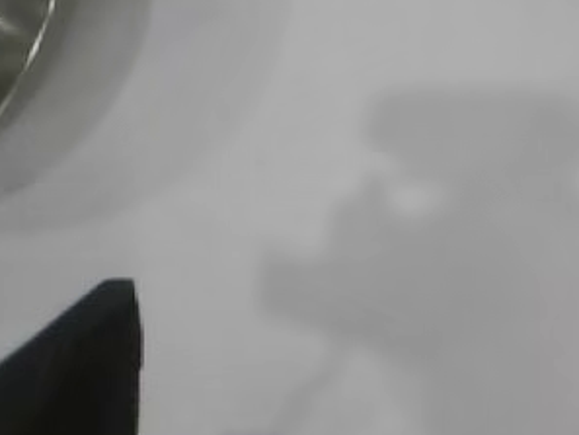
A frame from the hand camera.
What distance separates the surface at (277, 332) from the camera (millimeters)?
420 millimeters
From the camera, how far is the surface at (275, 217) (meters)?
0.420 meters
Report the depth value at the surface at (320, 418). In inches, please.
16.4 inches
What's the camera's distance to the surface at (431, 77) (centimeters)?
40.7 centimeters
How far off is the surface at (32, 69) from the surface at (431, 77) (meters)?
0.169 meters
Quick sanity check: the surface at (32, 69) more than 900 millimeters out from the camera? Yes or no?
no
